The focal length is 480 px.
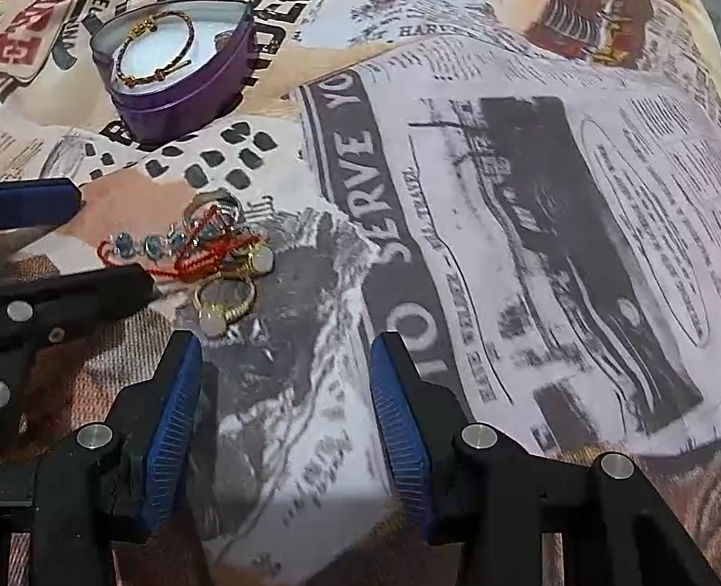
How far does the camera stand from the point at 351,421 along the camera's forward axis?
0.409ft

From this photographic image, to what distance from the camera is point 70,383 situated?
112mm

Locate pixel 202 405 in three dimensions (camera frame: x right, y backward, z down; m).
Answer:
(-0.041, -0.121, 0.031)

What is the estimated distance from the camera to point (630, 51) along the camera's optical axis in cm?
33.3

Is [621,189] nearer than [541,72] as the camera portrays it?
Yes

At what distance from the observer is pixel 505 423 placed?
130 mm

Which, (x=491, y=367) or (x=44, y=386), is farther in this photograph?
(x=491, y=367)

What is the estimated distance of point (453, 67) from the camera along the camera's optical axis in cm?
21.6

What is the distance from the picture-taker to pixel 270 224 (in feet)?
0.539

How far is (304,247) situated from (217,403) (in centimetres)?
6.1

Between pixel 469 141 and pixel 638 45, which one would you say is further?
pixel 638 45

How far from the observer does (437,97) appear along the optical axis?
0.675 ft

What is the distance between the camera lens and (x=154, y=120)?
21.3cm

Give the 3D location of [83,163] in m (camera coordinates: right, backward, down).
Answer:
(-0.145, -0.214, -0.066)

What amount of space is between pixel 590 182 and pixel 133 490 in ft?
0.732

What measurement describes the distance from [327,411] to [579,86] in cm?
23.0

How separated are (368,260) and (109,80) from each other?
0.631ft

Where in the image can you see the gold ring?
[222, 301]
